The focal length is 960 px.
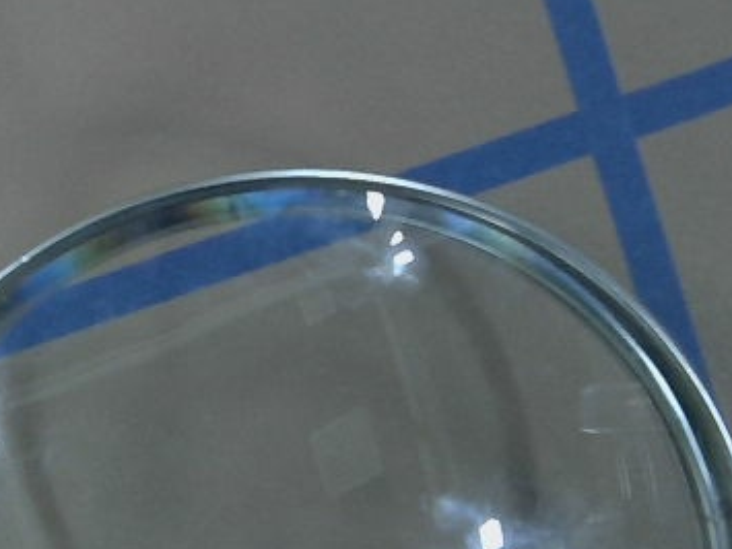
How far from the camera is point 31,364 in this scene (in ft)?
0.67

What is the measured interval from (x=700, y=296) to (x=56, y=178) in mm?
148

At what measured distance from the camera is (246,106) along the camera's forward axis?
209mm

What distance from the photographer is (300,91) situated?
210mm

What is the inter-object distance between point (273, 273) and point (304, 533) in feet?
0.19

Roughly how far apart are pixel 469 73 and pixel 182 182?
6.8 cm

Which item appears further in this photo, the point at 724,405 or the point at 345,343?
the point at 724,405

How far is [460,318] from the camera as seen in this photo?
21.3 cm

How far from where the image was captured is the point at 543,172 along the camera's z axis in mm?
220

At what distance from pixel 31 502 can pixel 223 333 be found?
5.6 cm

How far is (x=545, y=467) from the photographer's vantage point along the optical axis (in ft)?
0.71

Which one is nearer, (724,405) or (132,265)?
(132,265)

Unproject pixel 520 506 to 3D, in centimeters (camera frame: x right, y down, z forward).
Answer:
(3.3, 5.1, 21.7)

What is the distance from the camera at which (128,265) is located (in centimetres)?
20.4

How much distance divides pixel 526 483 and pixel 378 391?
0.04 meters

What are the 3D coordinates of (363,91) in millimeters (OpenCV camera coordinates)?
(-1, -40, 212)

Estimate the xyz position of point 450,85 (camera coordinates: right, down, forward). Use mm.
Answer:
(19, -42, 214)

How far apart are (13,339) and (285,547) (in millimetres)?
75

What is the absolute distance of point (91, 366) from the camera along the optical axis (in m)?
0.20

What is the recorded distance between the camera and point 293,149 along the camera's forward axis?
212mm
